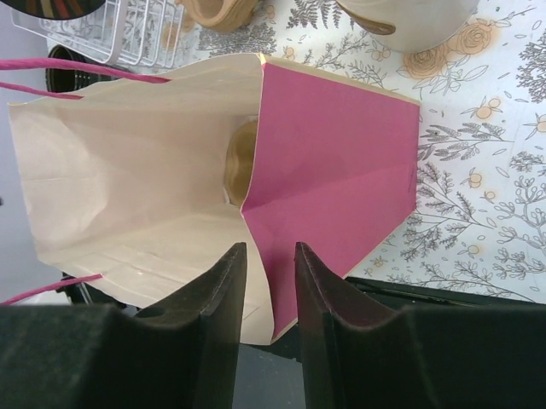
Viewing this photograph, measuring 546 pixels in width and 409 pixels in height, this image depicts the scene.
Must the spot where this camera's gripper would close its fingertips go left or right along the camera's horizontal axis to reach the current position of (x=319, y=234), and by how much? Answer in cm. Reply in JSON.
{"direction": "right", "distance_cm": 2.5}

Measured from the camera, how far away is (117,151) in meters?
0.291

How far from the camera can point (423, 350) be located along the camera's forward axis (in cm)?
3.2

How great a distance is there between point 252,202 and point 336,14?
0.321 meters

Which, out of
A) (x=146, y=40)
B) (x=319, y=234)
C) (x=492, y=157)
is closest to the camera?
(x=319, y=234)

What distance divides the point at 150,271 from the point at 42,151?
0.122 meters

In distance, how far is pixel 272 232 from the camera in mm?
141

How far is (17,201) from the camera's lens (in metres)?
0.700

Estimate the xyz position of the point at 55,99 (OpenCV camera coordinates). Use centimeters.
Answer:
(-16.5, -8.3, 25.1)

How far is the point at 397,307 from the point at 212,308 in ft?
1.139

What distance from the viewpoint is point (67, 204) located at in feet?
0.851

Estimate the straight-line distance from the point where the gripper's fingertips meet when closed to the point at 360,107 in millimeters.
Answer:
104

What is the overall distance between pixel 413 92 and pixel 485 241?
16.1cm

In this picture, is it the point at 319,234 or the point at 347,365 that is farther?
the point at 319,234

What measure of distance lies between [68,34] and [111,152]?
0.523 metres

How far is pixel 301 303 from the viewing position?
116 millimetres

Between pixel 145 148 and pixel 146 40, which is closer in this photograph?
pixel 145 148

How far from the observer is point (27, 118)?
237 mm

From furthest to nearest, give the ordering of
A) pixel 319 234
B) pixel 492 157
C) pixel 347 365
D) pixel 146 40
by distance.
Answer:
pixel 146 40
pixel 492 157
pixel 319 234
pixel 347 365

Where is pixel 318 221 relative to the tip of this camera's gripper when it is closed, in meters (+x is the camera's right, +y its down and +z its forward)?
(0.025, -0.013, 0.023)

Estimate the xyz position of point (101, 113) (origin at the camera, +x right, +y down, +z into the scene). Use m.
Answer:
(-0.142, -0.078, 0.274)

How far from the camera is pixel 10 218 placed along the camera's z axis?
69.2 centimetres

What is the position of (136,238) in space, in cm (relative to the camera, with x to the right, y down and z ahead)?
(-12.0, 2.6, 29.3)

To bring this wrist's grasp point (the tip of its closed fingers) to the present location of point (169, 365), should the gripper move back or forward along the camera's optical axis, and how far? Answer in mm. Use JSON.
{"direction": "back", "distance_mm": 98}

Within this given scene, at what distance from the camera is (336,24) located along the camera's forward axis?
36.4cm

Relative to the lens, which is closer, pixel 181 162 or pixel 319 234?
pixel 319 234

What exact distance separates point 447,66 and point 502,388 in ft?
1.154
